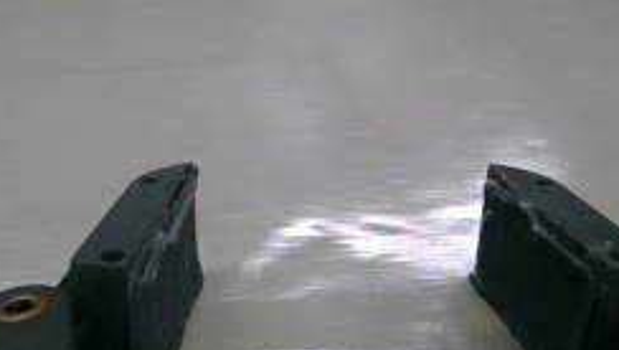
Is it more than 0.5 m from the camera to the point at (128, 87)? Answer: No.
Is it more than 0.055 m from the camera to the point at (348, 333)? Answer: Yes.
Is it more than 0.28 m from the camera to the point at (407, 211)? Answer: No.
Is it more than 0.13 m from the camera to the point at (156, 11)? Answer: Yes.
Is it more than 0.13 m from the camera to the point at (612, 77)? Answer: Yes.
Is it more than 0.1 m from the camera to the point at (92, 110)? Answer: Yes.
